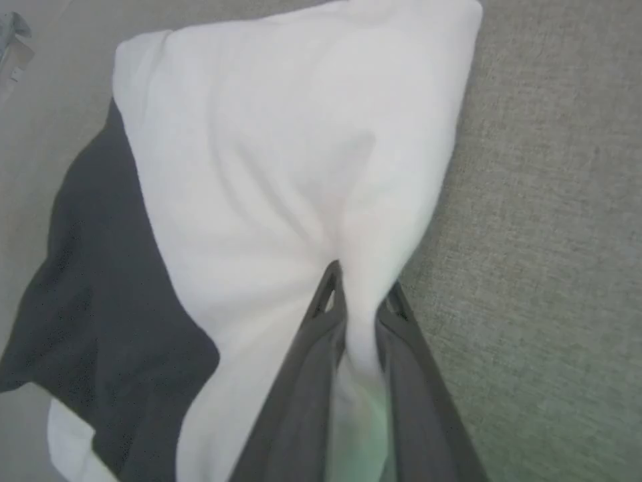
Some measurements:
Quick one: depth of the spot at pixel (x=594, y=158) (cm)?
approximately 9.9 centimeters
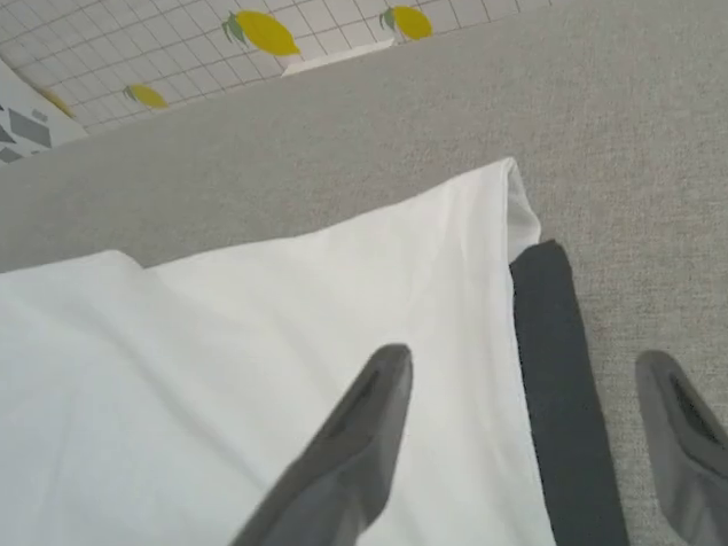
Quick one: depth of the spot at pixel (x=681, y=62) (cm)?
approximately 24.4 centimeters
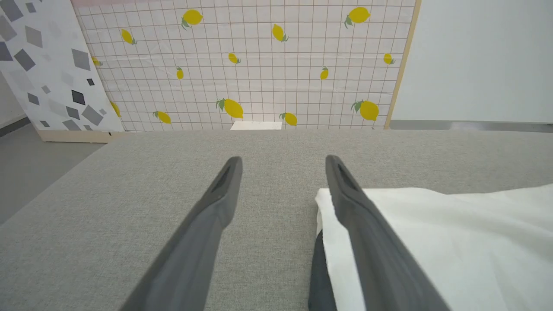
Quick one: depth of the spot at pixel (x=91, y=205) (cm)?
approximately 27.4 centimeters
